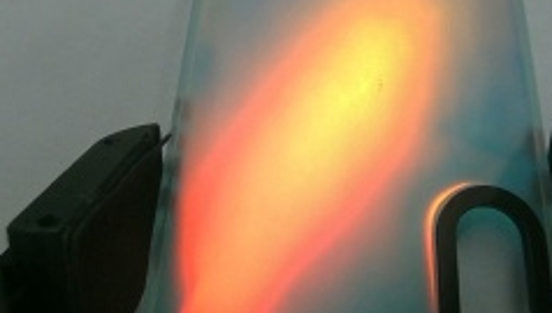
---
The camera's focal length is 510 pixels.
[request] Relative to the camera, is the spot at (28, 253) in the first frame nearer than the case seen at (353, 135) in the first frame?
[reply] Yes
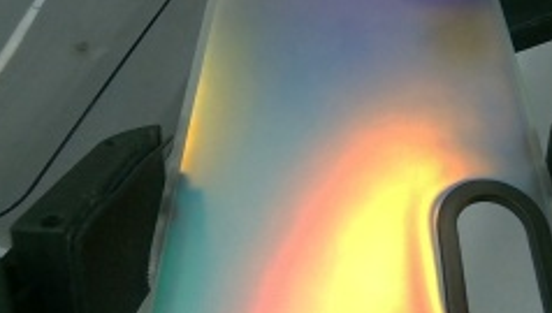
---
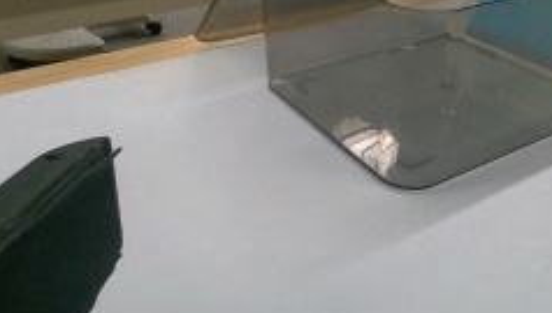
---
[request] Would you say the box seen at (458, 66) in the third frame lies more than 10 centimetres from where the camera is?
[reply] Yes
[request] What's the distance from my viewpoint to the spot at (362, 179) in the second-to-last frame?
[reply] 8.8 centimetres
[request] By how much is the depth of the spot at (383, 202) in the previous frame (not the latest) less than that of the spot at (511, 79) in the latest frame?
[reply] 16.6 centimetres
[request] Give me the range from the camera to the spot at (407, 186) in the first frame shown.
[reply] 8.9 centimetres
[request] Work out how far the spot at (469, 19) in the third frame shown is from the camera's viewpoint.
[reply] 21.4 centimetres
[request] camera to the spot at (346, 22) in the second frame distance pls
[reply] 10.7 centimetres
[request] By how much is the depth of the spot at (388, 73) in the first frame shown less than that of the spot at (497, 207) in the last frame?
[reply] 15.2 centimetres
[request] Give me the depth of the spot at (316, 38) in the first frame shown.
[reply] 10.3 centimetres
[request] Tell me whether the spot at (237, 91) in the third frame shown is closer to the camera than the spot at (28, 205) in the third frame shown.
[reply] No
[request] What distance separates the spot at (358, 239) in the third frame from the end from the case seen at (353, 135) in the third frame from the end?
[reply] 1.9 centimetres
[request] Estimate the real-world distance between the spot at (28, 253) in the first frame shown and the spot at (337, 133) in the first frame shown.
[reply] 5.4 centimetres
